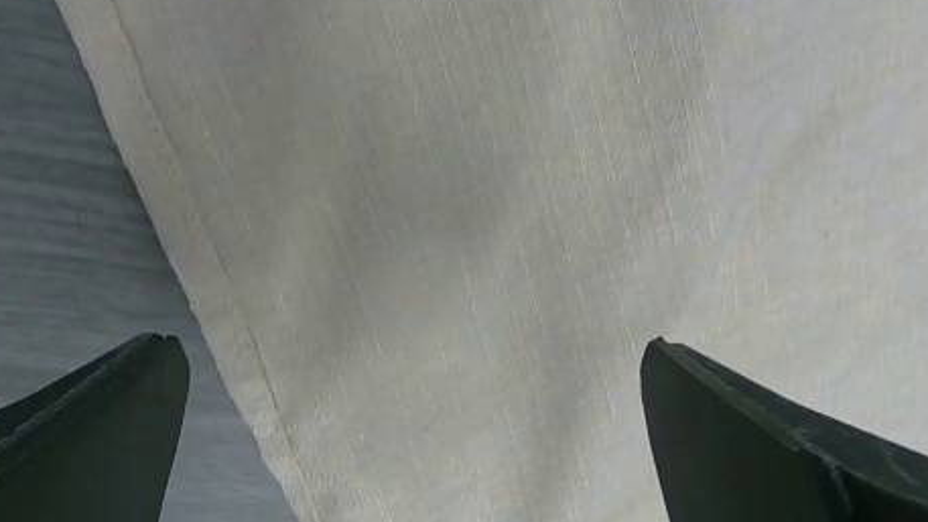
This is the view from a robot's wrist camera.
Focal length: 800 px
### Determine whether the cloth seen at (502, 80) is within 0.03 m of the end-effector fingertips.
no

